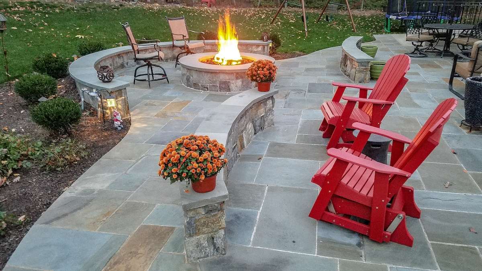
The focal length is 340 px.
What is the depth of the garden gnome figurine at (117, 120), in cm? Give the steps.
Opposite edges: (115, 109), (119, 130)
True span ≈ 29.8 cm
Apparent span = √((119 - 115)² + (130 - 109)²) = 21 px
Depth = focal length × true span / apparent span = 340 × 29.8 / 21 = 482.5 cm
